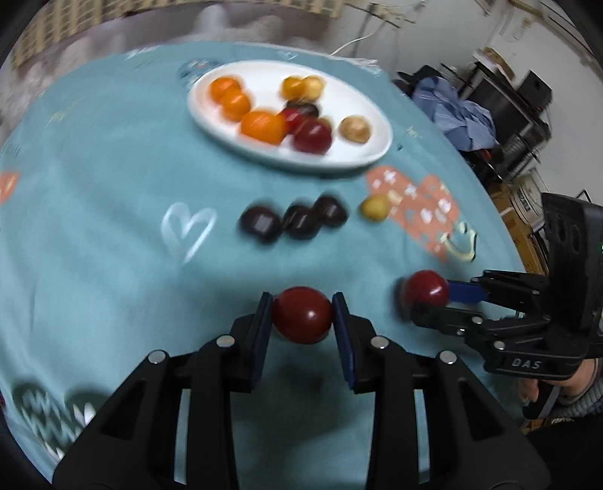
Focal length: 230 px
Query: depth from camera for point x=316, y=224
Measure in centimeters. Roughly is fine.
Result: about 17cm
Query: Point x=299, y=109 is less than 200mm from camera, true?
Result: no
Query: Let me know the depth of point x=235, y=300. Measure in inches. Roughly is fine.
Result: about 6in
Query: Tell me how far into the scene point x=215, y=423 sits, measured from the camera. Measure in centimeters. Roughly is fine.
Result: about 4cm
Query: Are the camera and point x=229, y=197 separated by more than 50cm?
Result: no
